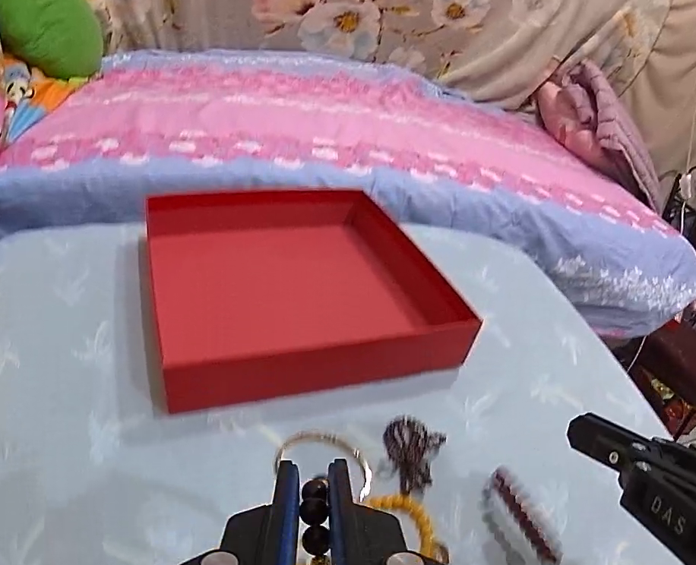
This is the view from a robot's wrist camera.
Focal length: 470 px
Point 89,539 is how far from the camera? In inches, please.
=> 8.1in.
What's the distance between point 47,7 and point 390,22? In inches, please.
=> 34.8in.
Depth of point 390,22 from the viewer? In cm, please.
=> 118.4cm.
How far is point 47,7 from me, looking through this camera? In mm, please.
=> 671mm.
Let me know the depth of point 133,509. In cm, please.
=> 22.9cm.
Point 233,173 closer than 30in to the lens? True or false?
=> True.
